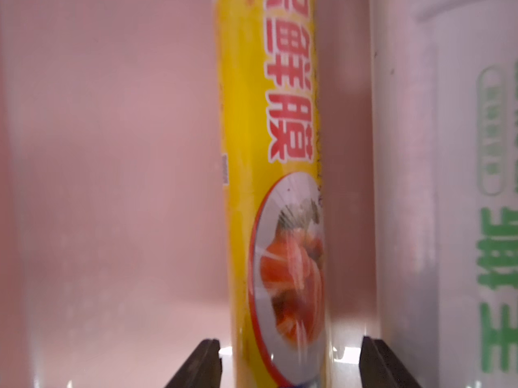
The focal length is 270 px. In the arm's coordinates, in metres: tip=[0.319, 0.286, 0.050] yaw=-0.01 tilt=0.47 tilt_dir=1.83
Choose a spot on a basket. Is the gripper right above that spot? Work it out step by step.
Basket: pixel (106, 175)
Spot straight below the gripper: (289, 359)
Error right in the picture ≈ -0.102 m
Error up in the picture ≈ 0.063 m
Picture right, in the arm's axes = (cos(yaw), sin(yaw)) = (cos(-0.01), sin(-0.01)) = (1.000, -0.010)
Picture up, in the arm's axes = (-sin(yaw), cos(yaw)) = (0.010, 1.000)
Move = error right × picture right + error up × picture up = -0.102 × (1.000, -0.010) + 0.063 × (0.010, 1.000) = (-0.101, 0.064) m
Target = tip + move = (0.319, 0.286) + (-0.101, 0.064) = (0.218, 0.350) m
Distance to move = √((-0.101)² + 0.064²) = 0.120 m
Lined up (within 0.02 m)? 0.120 ≥ 0.02, so no
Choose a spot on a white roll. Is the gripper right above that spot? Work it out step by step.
White roll: pixel (452, 175)
Spot straight below the gripper: (289, 359)
Error right in the picture ≈ 0.048 m
Error up in the picture ≈ 0.058 m
Picture right, in the arm's axes = (cos(yaw), sin(yaw)) = (cos(-0.01), sin(-0.01)) = (1.000, -0.010)
Picture up, in the arm's axes = (-sin(yaw), cos(yaw)) = (0.010, 1.000)
Move = error right × picture right + error up × picture up = 0.048 × (1.000, -0.010) + 0.058 × (0.010, 1.000) = (0.049, 0.058) m
Target = tip + move = (0.319, 0.286) + (0.049, 0.058) = (0.368, 0.344) m
Distance to move = √(0.049² + 0.058²) = 0.076 m
Lined up (within 0.02 m)? 0.076 ≥ 0.02, so no
